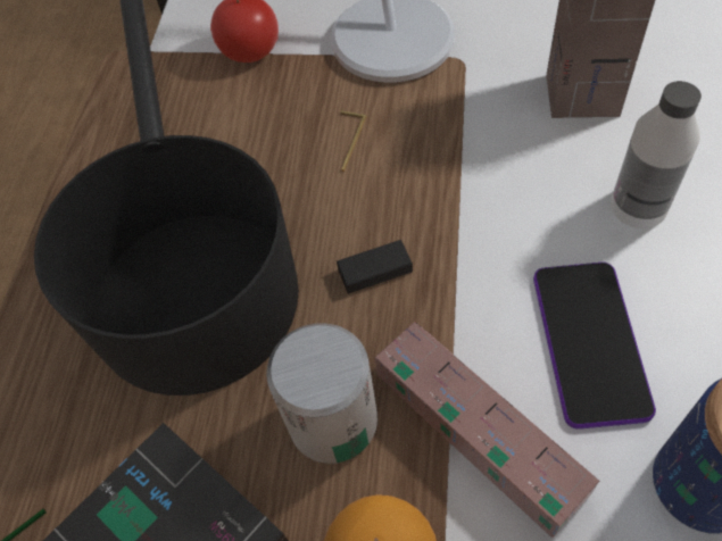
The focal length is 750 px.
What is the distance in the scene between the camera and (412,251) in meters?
0.718

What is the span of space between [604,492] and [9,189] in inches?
72.88

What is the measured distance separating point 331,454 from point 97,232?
302 mm

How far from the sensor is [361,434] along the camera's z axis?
58.4 centimetres

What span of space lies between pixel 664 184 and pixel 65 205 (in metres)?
0.520

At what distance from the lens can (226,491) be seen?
57.7cm

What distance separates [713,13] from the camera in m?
0.866

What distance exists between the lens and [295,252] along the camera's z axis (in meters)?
0.727

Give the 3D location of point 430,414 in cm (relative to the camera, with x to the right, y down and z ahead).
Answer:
(5.6, 11.6, 60.3)

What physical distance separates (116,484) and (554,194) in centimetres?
47.8

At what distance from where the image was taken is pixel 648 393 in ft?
2.025

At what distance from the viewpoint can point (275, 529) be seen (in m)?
0.559

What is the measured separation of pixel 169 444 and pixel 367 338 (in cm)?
19.0

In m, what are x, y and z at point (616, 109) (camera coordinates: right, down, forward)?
(0.268, -0.168, 0.782)

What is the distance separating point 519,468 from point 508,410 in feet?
0.152

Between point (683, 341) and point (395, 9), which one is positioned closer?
point (683, 341)

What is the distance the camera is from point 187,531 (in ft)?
1.848

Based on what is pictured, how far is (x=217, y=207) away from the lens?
741 millimetres

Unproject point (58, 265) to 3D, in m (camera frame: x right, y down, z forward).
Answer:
(-0.256, -0.004, 0.643)
